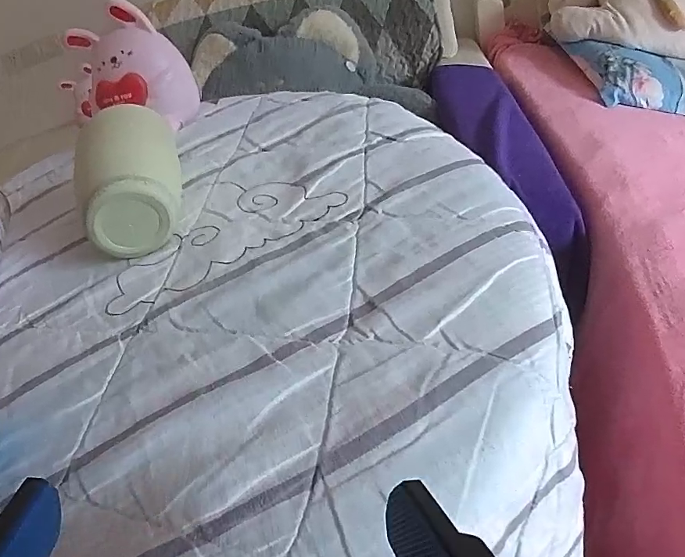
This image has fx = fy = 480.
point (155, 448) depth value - 17.7 centimetres
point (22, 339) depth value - 24.5 centimetres
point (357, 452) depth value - 17.1 centimetres
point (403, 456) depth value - 16.9 centimetres
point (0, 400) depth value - 20.8 centimetres
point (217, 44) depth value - 93.9 centimetres
